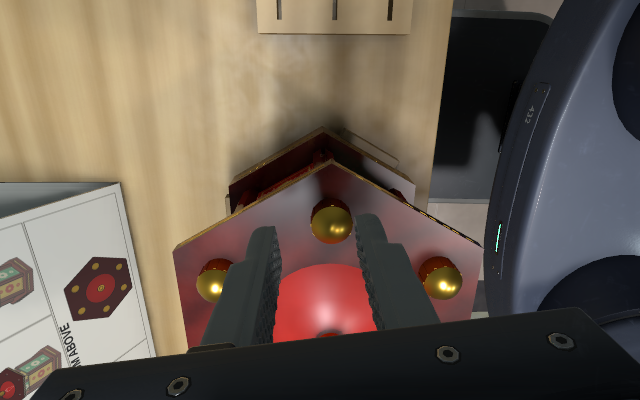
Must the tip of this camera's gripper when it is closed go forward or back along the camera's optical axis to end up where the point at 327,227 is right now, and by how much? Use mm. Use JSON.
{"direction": "forward", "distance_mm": 45}

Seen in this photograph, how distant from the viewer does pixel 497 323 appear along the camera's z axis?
0.072m

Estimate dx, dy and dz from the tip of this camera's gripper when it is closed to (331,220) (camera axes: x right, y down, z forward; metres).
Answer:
(0.008, -0.006, 0.045)

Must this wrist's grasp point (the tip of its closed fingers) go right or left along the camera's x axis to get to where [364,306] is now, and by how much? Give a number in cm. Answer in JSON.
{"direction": "right", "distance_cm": 3.1}

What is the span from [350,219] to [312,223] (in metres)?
0.023

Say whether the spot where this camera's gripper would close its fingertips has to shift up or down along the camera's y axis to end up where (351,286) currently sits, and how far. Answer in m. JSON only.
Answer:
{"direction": "down", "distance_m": 0.040}

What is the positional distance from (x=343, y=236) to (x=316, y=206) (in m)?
0.026

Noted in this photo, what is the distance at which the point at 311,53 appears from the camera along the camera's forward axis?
355 mm

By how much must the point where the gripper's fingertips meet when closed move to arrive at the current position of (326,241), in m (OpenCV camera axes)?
(0.005, 0.007, 0.051)

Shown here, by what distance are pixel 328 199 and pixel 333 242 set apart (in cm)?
2.7

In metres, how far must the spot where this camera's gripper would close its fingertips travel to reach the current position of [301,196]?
0.065

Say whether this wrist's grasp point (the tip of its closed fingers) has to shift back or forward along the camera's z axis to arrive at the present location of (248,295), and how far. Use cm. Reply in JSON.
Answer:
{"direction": "back", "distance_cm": 5.1}

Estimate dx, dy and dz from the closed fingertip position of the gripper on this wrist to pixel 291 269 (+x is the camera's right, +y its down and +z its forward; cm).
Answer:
(-1.8, 2.9, 8.0)

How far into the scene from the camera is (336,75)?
364 mm

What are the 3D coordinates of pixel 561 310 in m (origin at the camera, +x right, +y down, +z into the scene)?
(0.049, 0.022, 0.073)

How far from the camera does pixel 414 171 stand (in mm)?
404

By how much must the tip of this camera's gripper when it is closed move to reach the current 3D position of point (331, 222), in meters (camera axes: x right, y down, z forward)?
(0.008, -0.005, 0.045)

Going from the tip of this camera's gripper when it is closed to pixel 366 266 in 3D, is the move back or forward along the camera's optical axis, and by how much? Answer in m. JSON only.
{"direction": "back", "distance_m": 0.034}

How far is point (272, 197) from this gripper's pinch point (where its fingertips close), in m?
0.070

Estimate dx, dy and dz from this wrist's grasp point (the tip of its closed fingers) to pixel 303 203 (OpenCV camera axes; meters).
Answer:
(-0.009, -0.016, 0.063)
